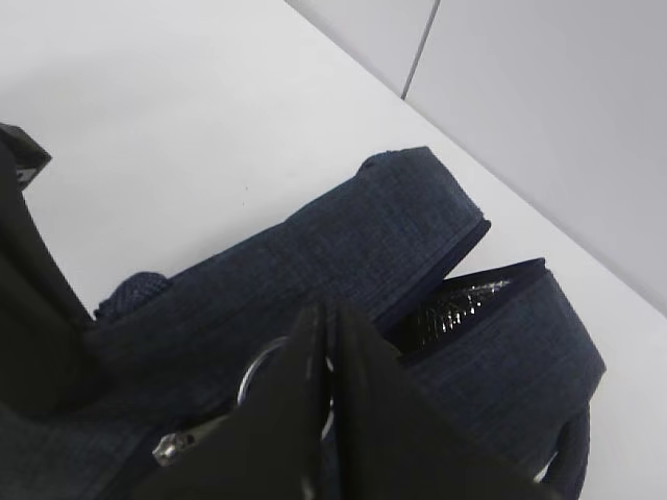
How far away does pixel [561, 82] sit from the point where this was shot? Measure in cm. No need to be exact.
44 centimeters, roughly.
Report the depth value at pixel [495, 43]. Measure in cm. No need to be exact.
Estimated at 47 centimeters.
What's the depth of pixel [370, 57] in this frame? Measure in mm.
600 millimeters.
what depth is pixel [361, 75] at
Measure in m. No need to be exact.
I'd estimate 0.60 meters.
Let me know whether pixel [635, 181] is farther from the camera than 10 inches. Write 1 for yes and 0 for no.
1
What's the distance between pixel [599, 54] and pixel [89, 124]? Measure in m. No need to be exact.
approx 0.44 meters
